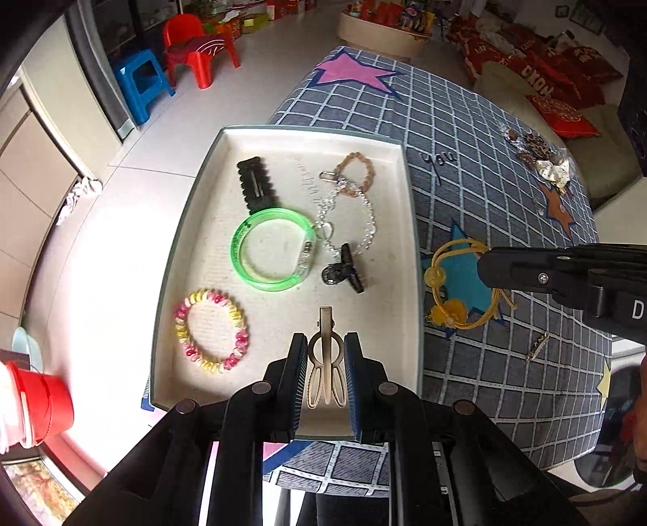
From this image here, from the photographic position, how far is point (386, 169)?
27.1 cm

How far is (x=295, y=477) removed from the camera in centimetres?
16.3

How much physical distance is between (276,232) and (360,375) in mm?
172

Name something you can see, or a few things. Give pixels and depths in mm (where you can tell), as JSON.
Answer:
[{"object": "white tray", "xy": [190, 251], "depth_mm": 213}, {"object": "red bucket", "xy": [45, 405]}, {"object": "pink-yellow coil bracelet", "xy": [211, 330]}, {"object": "black hair clip", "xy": [257, 184], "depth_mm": 240}, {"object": "beige hair clip", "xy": [326, 356], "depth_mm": 125}, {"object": "green bangle", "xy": [270, 249]}]

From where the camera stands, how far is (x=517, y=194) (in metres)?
0.303

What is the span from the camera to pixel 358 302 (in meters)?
0.216

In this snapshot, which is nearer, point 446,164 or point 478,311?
point 478,311

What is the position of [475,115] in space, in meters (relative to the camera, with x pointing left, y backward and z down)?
(-0.311, -0.369, -0.336)

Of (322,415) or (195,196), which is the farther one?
(195,196)

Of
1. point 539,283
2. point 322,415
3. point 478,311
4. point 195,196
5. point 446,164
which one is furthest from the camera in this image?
point 446,164

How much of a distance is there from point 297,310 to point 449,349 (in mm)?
151

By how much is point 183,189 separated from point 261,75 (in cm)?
101.1

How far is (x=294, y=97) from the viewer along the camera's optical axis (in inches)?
12.21

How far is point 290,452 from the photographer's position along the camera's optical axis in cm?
17.2

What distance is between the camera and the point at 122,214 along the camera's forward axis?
81.0 cm

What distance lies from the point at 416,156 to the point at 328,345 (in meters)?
0.282

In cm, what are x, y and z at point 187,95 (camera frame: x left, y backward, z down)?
(88.5, -108.9, -114.9)

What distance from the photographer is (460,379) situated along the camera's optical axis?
0.679 ft
